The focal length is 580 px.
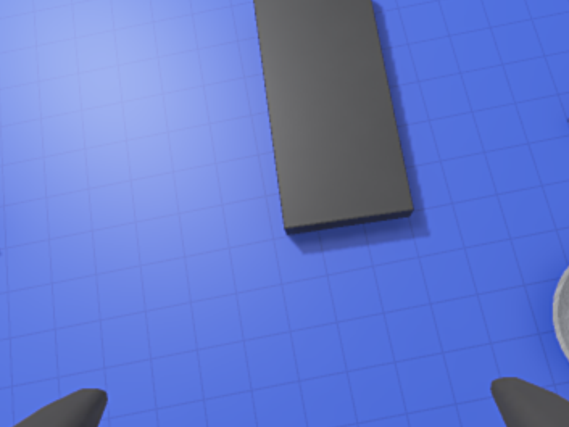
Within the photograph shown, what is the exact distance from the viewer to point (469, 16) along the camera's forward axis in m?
0.426

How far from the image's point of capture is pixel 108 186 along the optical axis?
42.0cm

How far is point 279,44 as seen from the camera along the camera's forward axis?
1.335 ft

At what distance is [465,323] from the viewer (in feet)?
1.244

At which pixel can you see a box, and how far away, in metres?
(329, 108), 0.393 metres

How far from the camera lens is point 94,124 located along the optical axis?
0.431m

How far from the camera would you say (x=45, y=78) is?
0.443m

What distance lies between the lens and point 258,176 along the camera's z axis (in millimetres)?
412

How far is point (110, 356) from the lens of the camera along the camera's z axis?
393mm
